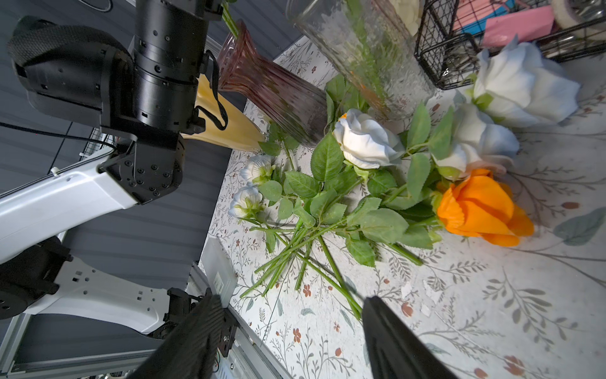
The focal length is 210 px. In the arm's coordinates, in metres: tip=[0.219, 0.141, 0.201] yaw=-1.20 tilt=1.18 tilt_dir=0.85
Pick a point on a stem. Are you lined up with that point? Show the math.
Stem: pixel (402, 250)
Spot straight below the gripper: (443, 309)
Error right in the picture ~ -0.023 m
Error up in the picture ~ 0.056 m
Picture right, in the arm's axes = (cos(yaw), sin(yaw)) = (cos(-1.20), sin(-1.20)) = (0.362, -0.932)
Picture up, in the arm's axes = (-sin(yaw), cos(yaw)) = (0.932, 0.362)
Move = error right * picture right + error up * picture up = -0.023 * (0.362, -0.932) + 0.056 * (0.932, 0.362) = (0.044, 0.042) m
Target = tip + move = (0.219, 0.141) + (0.044, 0.042) = (0.263, 0.183) m
Distance to move = sqrt(0.044**2 + 0.042**2) = 0.061 m
Lined up (within 0.02 m)? 0.061 >= 0.02, so no
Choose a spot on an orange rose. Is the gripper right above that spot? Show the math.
Orange rose: pixel (478, 211)
Spot straight below the gripper: (443, 309)
Error right in the picture ~ 0.059 m
Error up in the picture ~ 0.064 m
Picture right, in the arm's axes = (cos(yaw), sin(yaw)) = (cos(-1.20), sin(-1.20)) = (0.362, -0.932)
Picture up, in the arm's axes = (-sin(yaw), cos(yaw)) = (0.932, 0.362)
Move = error right * picture right + error up * picture up = 0.059 * (0.362, -0.932) + 0.064 * (0.932, 0.362) = (0.081, -0.032) m
Target = tip + move = (0.219, 0.141) + (0.081, -0.032) = (0.300, 0.109) m
Distance to move = sqrt(0.081**2 + (-0.032)**2) = 0.087 m
Lined up (within 0.02 m)? 0.087 >= 0.02, so no
